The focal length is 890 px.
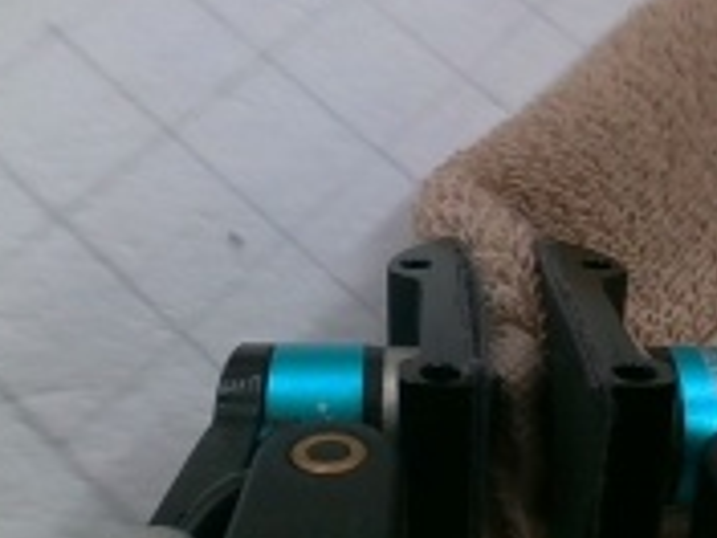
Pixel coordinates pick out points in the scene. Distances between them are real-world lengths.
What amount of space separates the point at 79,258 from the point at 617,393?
7.4cm

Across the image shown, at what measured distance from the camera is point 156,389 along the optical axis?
0.367ft

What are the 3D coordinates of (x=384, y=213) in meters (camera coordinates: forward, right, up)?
(0.125, 0.004, 0.008)

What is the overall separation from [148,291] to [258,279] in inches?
0.56

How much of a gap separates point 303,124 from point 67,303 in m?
0.042

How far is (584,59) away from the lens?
5.36 inches

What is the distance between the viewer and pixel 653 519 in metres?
0.078

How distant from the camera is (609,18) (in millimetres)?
144

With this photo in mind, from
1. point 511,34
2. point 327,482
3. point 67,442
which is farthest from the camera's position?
point 511,34

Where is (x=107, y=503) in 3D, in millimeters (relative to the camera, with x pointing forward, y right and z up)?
(105, -29, -28)

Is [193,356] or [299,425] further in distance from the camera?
[193,356]

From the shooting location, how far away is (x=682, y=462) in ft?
0.258

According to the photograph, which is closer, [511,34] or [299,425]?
[299,425]

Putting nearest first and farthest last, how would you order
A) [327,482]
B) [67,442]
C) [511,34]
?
1. [327,482]
2. [67,442]
3. [511,34]

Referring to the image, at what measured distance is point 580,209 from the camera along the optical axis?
0.385 feet

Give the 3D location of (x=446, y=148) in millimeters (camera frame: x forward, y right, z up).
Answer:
(126, 13, 17)

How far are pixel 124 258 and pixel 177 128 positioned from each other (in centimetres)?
2.2

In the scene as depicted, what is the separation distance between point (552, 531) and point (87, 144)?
81 millimetres

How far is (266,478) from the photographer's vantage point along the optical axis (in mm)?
68

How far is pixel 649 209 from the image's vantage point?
12.1 centimetres

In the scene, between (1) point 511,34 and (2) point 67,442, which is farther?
(1) point 511,34

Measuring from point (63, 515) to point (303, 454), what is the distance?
47mm

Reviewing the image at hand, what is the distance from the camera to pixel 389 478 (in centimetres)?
6.8
